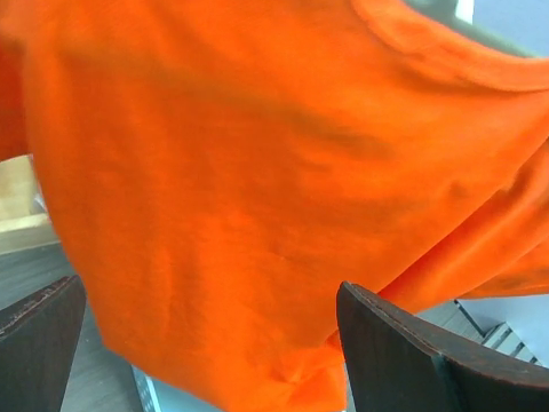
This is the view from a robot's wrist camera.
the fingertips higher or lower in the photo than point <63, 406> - Higher
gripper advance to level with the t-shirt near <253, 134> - 94 mm
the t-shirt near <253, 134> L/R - Right
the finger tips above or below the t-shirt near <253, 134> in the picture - Below
